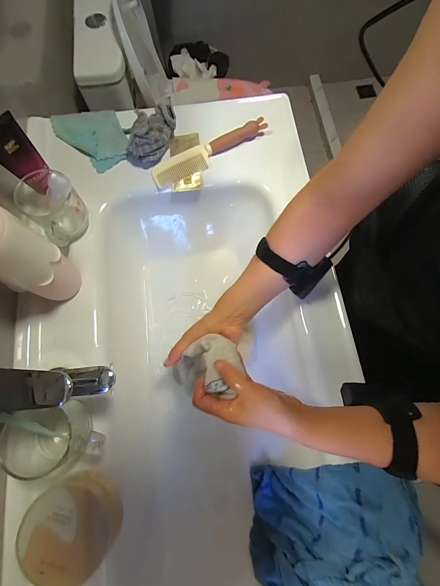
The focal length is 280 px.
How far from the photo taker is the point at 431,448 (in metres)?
0.254

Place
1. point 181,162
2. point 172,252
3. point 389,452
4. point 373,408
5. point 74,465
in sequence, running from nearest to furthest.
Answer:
point 389,452, point 373,408, point 74,465, point 181,162, point 172,252

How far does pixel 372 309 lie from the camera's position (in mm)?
427

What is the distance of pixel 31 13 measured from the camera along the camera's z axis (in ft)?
2.295

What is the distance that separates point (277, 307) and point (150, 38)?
3.408 ft

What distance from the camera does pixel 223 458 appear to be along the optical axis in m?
0.501

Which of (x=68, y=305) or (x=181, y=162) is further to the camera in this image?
(x=181, y=162)

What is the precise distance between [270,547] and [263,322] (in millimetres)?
318

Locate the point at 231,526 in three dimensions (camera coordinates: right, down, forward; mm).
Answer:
(17, 362, 440)

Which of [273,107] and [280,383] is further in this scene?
[273,107]

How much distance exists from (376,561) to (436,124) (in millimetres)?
457

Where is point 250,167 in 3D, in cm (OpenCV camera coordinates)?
(5.9, -23.9, 53.9)

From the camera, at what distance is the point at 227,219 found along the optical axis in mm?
560

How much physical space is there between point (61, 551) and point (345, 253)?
20.43 inches

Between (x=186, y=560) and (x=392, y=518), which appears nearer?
(x=392, y=518)

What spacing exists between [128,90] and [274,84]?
1284 mm

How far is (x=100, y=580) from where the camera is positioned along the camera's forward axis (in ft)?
1.211

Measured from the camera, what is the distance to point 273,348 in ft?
1.535

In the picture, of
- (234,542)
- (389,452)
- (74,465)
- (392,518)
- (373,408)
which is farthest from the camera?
(234,542)

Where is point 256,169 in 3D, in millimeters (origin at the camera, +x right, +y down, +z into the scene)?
(69, -233, 536)

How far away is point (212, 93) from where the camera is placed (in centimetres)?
113.1

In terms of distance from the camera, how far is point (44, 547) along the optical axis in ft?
1.044

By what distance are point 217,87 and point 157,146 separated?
33.51 inches
